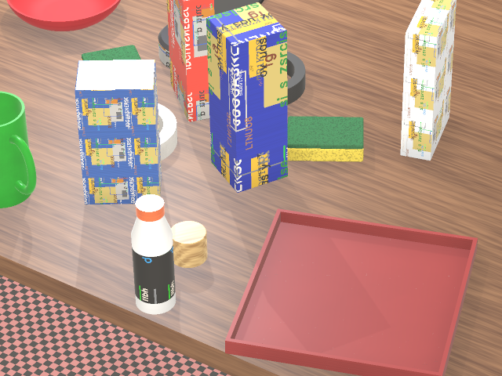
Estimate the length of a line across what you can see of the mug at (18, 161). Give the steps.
Actual span: about 12.5 cm
Endpoints: (18, 97), (18, 204)
Span in the image = 204 - 97 = 107 px
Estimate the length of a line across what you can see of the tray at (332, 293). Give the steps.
Actual span: about 23.1 cm
Endpoints: (249, 281), (460, 312)
Span in the image = sqrt((460 - 249)^2 + (312 - 281)^2) = 213 px
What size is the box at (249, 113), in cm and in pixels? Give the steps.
Actual span: about 21.7 cm
Endpoints: (245, 5), (252, 187)
Span in the image = sqrt((252 - 245)^2 + (187 - 5)^2) = 182 px
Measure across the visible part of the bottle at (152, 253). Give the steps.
Actual span: about 4.2 cm
Endpoints: (133, 255), (173, 252)
Span in the image = sqrt((173 - 133)^2 + (255 - 252)^2) = 40 px
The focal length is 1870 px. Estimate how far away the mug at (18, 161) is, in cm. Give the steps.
Distance = focal length * actual span / span in the image = 1870 * 12.5 / 107 = 218.5 cm
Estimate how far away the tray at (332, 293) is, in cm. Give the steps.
Distance = focal length * actual span / span in the image = 1870 * 23.1 / 213 = 202.8 cm
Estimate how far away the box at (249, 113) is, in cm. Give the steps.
Distance = focal length * actual span / span in the image = 1870 * 21.7 / 182 = 223.0 cm
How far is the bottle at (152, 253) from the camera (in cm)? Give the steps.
Distance = focal length * actual span / span in the image = 1870 * 4.2 / 40 = 196.3 cm
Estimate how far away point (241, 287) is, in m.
2.045
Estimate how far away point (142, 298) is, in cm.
200.3
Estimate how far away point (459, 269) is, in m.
2.058
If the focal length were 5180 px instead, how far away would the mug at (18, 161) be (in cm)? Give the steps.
Distance = focal length * actual span / span in the image = 5180 * 12.5 / 107 = 605.1 cm
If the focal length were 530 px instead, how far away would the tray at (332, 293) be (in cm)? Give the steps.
Distance = focal length * actual span / span in the image = 530 * 23.1 / 213 = 57.5 cm
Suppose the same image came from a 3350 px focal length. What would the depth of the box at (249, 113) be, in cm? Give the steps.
Distance = focal length * actual span / span in the image = 3350 * 21.7 / 182 = 399.4 cm
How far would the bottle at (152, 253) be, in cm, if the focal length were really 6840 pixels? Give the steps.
Distance = focal length * actual span / span in the image = 6840 * 4.2 / 40 = 718.2 cm
